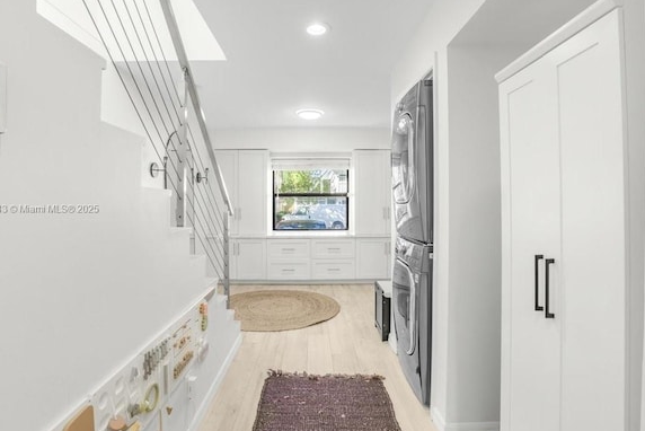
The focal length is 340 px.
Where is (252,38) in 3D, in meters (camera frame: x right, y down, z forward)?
(-0.51, -1.27, 2.43)

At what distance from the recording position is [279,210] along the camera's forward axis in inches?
223

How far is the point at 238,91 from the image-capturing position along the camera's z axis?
11.8ft

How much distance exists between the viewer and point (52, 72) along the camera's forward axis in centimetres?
84

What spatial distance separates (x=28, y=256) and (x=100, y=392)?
512mm

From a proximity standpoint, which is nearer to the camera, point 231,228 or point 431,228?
point 431,228

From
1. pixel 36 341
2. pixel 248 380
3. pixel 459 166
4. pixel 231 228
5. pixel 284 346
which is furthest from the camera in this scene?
pixel 231 228

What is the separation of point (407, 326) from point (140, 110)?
11.1ft

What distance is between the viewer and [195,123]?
4.78m

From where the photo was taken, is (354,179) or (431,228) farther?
(354,179)

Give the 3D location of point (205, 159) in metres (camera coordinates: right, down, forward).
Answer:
(-1.78, -0.85, 5.16)

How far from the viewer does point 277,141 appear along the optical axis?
211 inches

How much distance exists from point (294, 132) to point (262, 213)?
4.53ft

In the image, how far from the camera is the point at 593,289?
97 centimetres

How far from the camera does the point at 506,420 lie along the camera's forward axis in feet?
4.71

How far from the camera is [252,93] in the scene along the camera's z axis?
12.0 feet

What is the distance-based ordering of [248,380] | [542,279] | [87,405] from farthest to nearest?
[248,380]
[542,279]
[87,405]

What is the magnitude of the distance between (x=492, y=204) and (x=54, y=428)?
1934mm

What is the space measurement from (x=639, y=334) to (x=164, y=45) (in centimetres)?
360

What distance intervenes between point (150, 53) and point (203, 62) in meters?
0.52

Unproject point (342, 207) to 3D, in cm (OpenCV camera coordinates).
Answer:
(33, -15, 572)

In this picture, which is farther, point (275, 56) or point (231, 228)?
point (231, 228)

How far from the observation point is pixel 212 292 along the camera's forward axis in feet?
7.32
